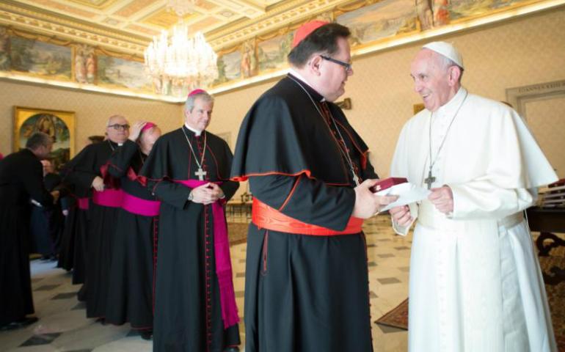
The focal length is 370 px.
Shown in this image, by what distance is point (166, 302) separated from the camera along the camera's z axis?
9.47ft

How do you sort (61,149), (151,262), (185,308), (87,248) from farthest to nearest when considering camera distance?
(61,149)
(87,248)
(151,262)
(185,308)

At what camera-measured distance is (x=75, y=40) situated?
12.4 m

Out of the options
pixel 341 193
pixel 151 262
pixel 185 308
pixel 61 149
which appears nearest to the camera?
pixel 341 193

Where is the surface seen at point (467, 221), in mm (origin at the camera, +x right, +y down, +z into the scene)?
(944, 230, 1909)

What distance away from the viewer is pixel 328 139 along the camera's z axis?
176 centimetres

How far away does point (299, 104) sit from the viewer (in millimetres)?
1716

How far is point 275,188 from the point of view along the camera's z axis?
1.55 m

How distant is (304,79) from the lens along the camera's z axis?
1848mm

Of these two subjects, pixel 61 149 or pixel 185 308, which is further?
pixel 61 149

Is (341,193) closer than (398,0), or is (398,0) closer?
(341,193)

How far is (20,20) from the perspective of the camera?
36.1 feet

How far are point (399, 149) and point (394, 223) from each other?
52 centimetres

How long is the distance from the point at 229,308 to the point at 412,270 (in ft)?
4.98

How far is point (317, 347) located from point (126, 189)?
2668 mm

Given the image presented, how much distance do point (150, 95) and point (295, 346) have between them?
47.4 feet

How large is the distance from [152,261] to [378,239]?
525cm

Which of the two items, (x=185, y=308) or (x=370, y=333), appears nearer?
(x=370, y=333)

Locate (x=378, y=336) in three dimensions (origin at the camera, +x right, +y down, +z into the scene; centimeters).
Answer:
(83, 137, 321)

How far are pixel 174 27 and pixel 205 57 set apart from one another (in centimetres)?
109

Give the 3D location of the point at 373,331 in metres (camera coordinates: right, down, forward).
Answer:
(0.81, 1.37, 3.31)

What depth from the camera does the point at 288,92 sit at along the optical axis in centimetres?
174

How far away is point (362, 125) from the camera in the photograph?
422 inches
